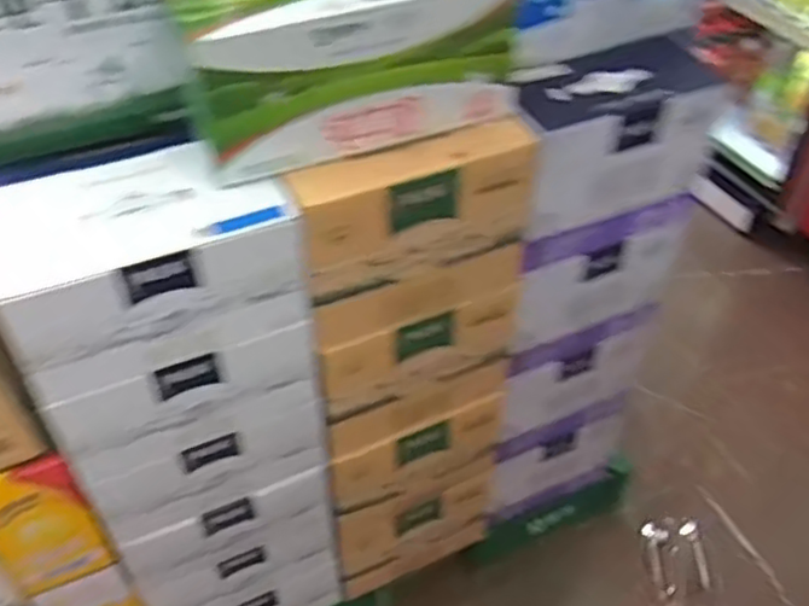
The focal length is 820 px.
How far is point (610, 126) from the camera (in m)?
0.97
